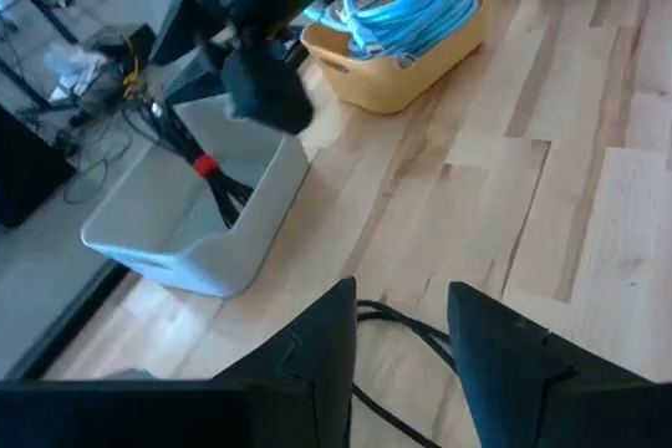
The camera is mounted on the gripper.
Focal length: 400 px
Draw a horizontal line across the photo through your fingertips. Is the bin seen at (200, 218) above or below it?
above

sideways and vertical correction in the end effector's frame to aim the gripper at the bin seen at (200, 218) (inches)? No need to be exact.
7 inches left / 3 inches down

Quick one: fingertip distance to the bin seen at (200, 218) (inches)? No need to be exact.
15 inches

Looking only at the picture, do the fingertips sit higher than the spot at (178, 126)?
no

